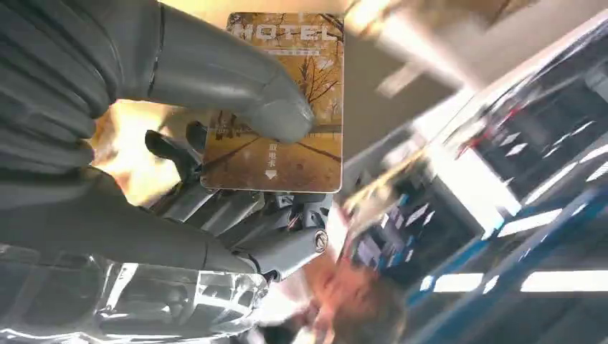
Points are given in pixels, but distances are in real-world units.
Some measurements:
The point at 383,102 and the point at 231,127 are 32.9 cm apart.
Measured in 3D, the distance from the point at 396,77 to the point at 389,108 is 5.8 cm.
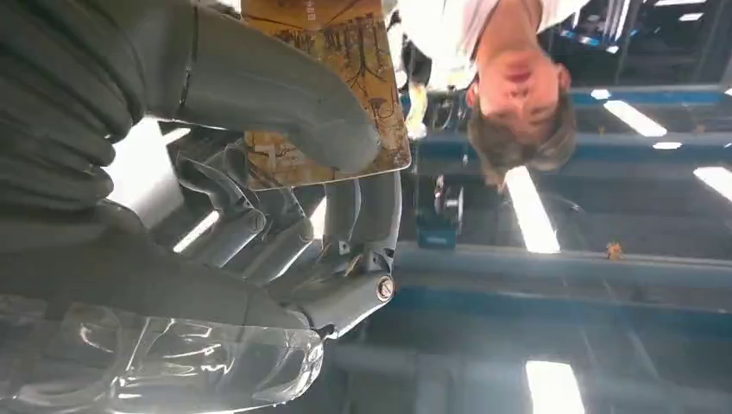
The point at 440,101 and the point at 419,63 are 24.0 cm apart.
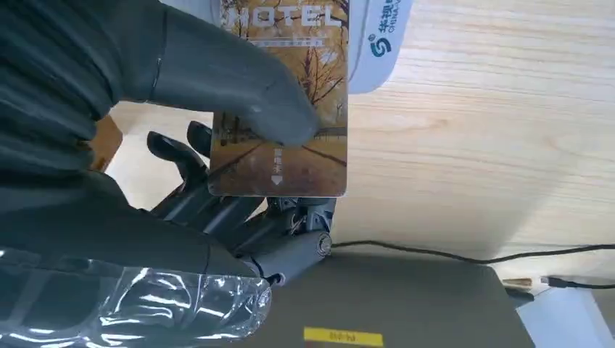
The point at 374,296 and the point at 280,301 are 10.8 cm apart.
